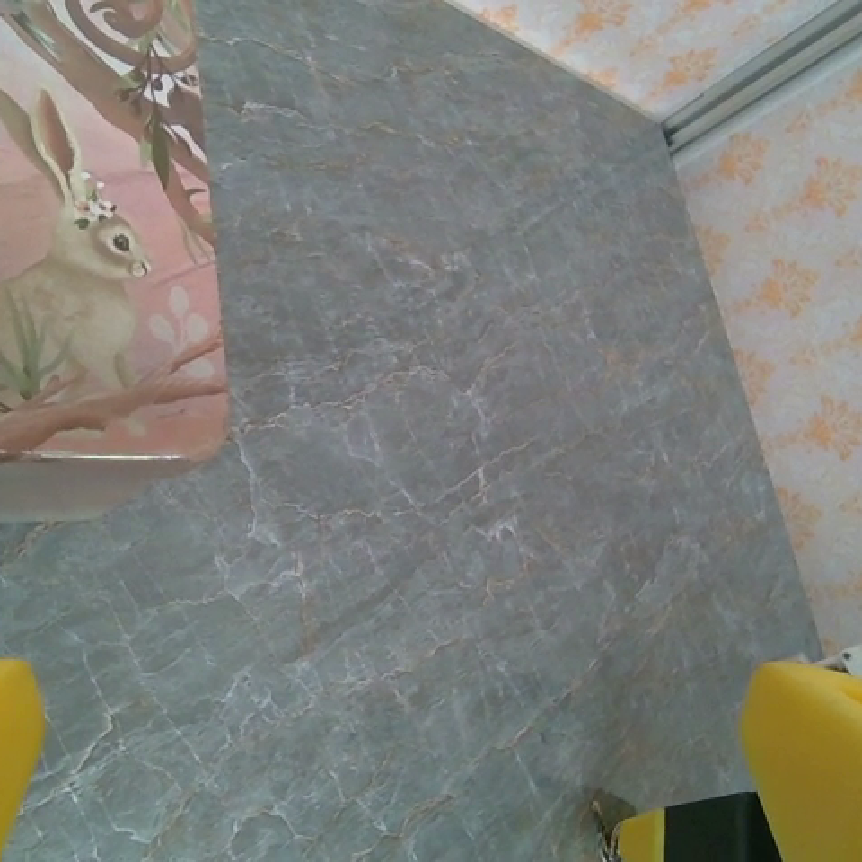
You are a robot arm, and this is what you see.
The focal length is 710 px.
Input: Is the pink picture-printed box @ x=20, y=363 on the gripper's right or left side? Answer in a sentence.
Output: Aligning the TCP with the pink picture-printed box requires a shift to the left.
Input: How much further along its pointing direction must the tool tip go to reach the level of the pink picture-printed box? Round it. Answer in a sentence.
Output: Counting only the direction the gripper points, the pink picture-printed box is ahead of the jaw tips by 8 centimeters.
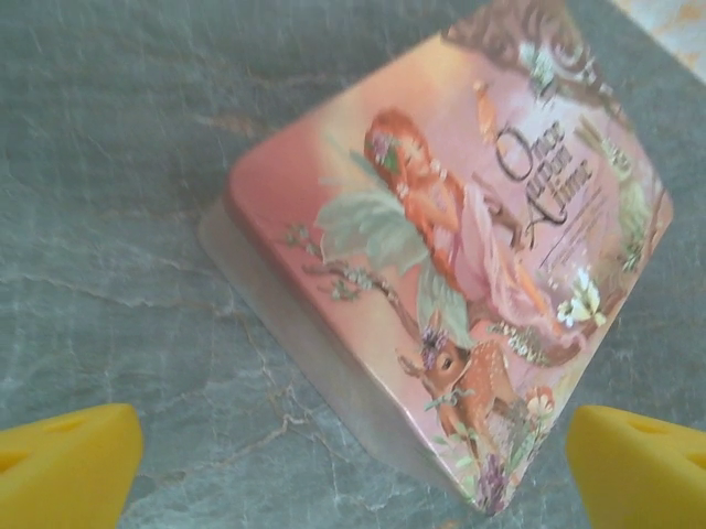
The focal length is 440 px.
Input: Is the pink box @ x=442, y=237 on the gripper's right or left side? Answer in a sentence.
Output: Aligning the TCP with the pink box requires a shift to the right.
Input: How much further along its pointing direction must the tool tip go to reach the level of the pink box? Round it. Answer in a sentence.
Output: Counting only the direction the gripper points, the pink box is ahead of the jaw tips by 10 centimeters.
